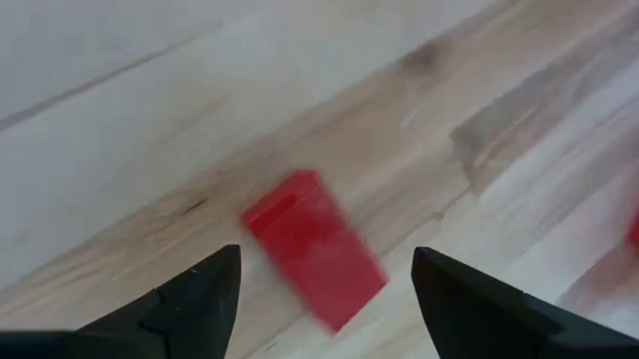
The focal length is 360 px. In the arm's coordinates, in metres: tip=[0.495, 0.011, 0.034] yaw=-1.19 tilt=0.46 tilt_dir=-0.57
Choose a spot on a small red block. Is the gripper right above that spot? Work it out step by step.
Small red block: pixel (314, 248)
Going straight down, the gripper lands at: (287, 237)
Offset right in the image: about 0.012 m
Offset up in the image: about -0.006 m
Image right, in the arm's axes = (cos(yaw), sin(yaw)) = (cos(-1.19), sin(-1.19)) = (0.372, -0.928)
Image up, in the arm's axes = (-sin(yaw), cos(yaw)) = (0.928, 0.372)
Move = offset right * image right + offset up * image up = 0.012 * (0.372, -0.928) + (-0.006) * (0.928, 0.372) = (-0.001, -0.013) m
Goal = tip + move = (0.495, 0.011) + (-0.001, -0.013) = (0.494, -0.002) m
Distance to move = sqrt((-0.001)^2 + (-0.013)^2) = 0.013 m
Lined up (within 0.02 m)? 0.013 < 0.02, so yes
